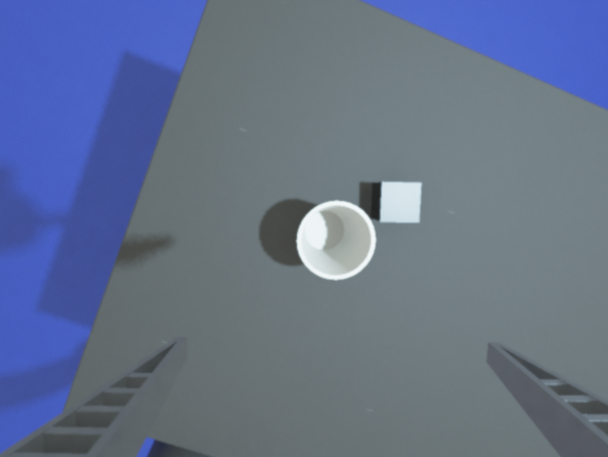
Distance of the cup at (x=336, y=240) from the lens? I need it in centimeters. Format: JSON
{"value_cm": 43.6}
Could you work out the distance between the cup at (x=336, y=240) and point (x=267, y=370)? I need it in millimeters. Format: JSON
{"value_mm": 164}
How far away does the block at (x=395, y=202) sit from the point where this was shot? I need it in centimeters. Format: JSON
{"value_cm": 40.1}
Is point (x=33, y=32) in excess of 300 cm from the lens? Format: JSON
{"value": false}
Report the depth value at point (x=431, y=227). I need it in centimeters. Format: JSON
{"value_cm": 44.8}
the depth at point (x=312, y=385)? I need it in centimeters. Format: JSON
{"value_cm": 45.7}
